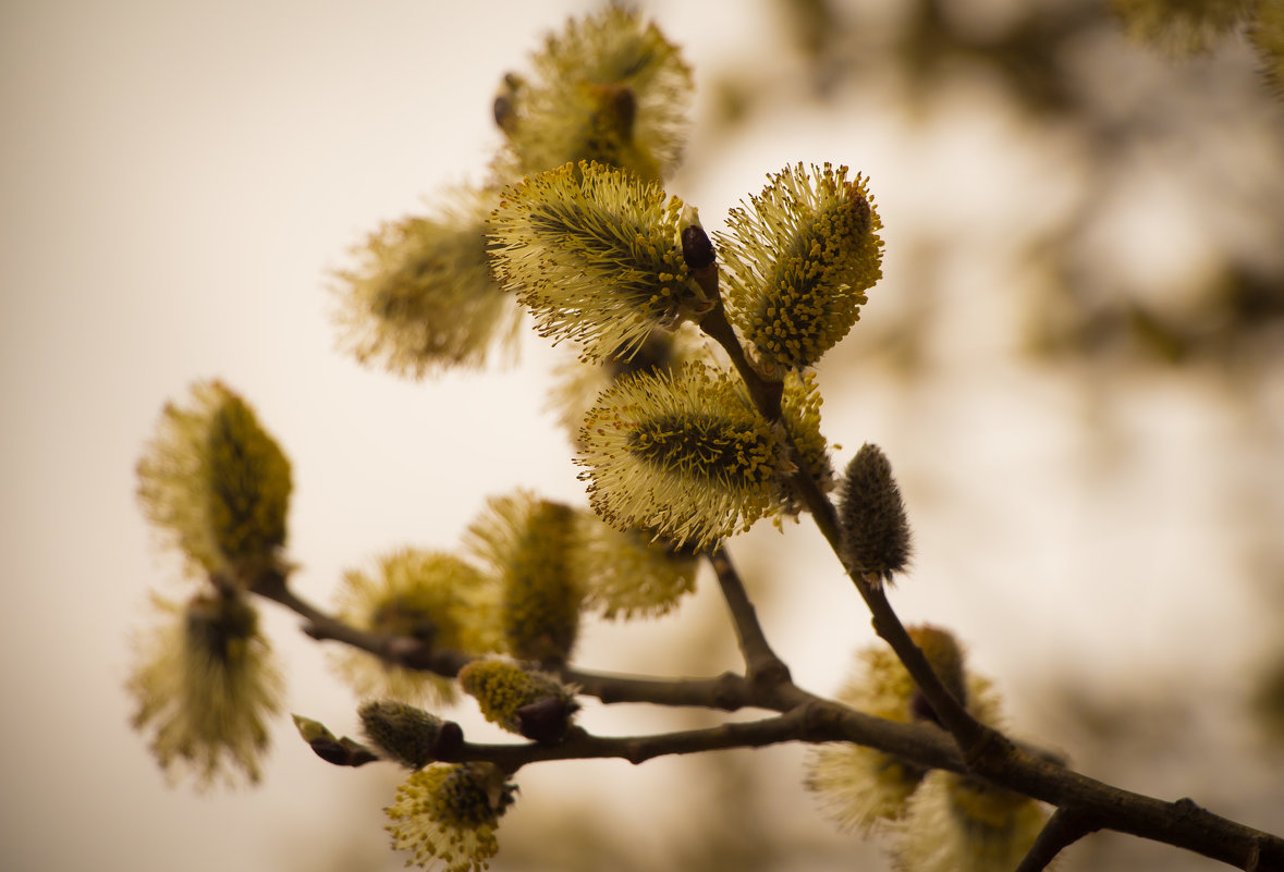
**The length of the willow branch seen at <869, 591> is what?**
7.1 cm.

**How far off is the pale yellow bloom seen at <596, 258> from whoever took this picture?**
17.1 cm.

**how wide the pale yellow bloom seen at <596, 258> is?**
2.4 cm.

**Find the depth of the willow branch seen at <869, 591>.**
18.1 cm.

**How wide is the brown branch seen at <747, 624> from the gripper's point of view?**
0.4 cm.

